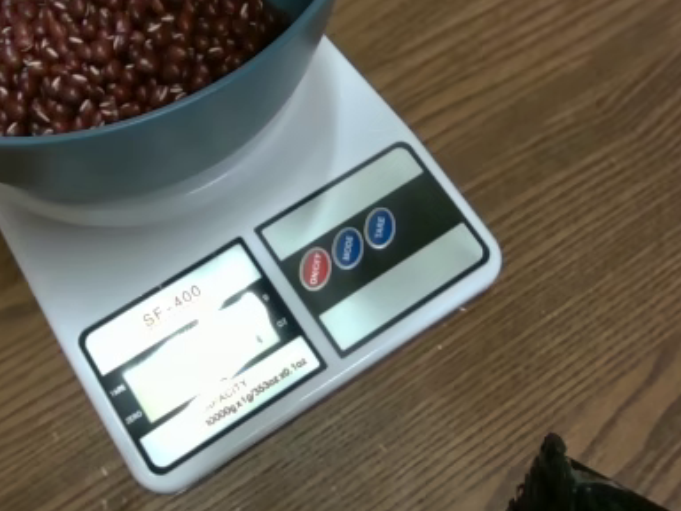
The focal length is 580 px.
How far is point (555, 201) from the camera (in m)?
0.232
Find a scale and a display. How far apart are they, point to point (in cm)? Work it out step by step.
Scale: pixel (233, 286), depth ≈ 20.5 cm
Display: pixel (203, 352), depth ≈ 19.8 cm
Difference across the image ≈ 2.5 cm
Depth difference = 20.5 - 19.8 = 0.7 cm
Straight-line distance = sqrt(difference across the image^2 + depth difference^2) = sqrt(2.5^2 + 0.7^2) = 2.6 cm
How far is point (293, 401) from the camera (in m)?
0.194
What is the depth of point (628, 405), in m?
0.202
